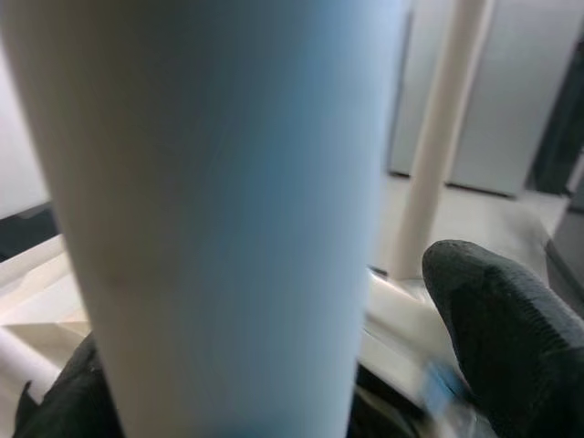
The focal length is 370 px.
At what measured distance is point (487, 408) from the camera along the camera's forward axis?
0.069 metres

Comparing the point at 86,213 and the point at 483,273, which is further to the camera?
the point at 483,273

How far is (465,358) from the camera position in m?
0.075

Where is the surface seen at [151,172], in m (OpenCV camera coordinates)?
(-0.018, -0.005, 0.045)

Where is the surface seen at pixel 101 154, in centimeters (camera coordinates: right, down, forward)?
(-2.4, -0.8, 4.6)

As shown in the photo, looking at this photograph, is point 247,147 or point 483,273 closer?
point 247,147

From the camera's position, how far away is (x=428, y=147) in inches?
15.45

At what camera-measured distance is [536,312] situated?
0.206ft

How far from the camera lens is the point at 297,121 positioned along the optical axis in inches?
1.85

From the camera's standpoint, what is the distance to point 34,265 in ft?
1.734

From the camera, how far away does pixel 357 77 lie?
0.167 feet

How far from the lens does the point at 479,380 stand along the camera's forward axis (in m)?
0.071

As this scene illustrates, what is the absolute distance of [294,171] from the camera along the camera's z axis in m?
0.049

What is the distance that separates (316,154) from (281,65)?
12 mm

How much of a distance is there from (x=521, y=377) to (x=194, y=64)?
6.8cm

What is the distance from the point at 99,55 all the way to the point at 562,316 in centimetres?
7.7

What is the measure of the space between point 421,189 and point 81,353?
1.281ft

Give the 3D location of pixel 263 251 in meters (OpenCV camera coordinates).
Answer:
(-0.005, 0.005, 0.052)

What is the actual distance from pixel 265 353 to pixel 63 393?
0.118 ft

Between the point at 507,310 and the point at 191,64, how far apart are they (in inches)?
2.55

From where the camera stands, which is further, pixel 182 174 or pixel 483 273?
pixel 483 273
